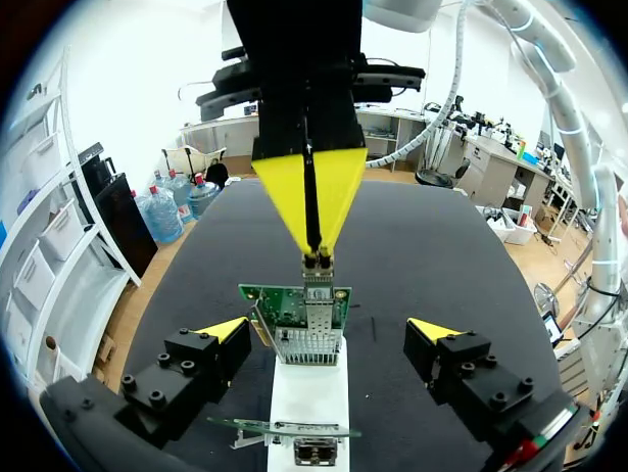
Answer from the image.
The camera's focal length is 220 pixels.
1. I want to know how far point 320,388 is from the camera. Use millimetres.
About 182 millimetres
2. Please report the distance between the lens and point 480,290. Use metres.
About 0.270 metres
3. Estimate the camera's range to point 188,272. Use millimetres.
About 319 millimetres
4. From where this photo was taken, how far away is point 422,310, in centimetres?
About 25.8 centimetres
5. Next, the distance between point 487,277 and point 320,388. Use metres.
About 0.336 metres
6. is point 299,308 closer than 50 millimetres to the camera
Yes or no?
No
